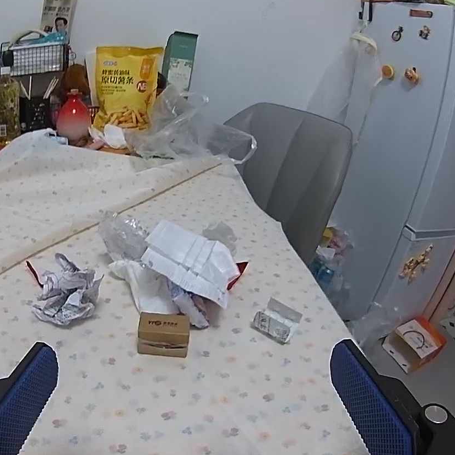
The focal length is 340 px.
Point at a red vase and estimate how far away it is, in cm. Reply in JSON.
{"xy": [74, 118], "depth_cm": 86.4}
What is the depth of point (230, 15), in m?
1.03
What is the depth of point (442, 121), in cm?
84.8
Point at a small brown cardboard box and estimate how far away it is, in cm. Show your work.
Location: (163, 335)
Endpoints: (138, 332), (189, 336)
Size in pixels = √((189 − 138)² + (336 − 332)²) = 51 px
Actual size ≈ 4.6 cm
Distance from the camera = focal length × actual size / size in pixels = 340 × 4.6 / 51 = 30.7 cm
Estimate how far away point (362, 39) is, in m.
1.05
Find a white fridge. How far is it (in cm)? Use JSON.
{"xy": [426, 126], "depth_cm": 91.8}
